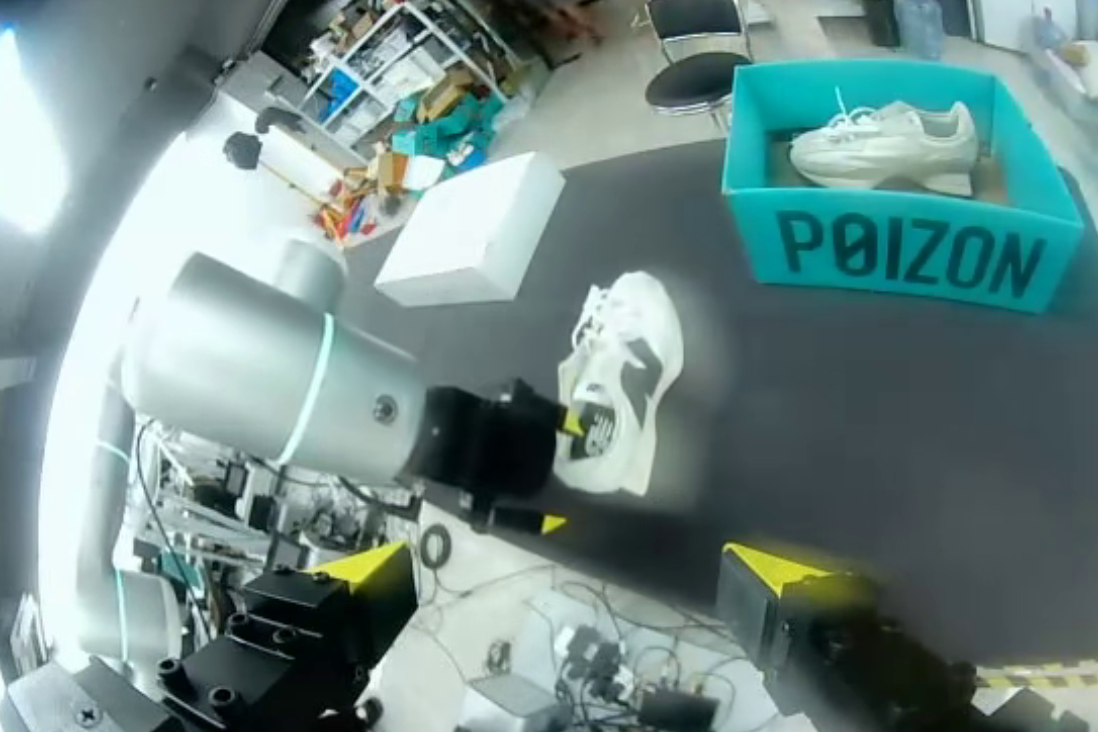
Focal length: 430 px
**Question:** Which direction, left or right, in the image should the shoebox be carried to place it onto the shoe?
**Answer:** left

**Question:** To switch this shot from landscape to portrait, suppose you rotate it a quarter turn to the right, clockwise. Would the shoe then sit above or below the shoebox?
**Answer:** above

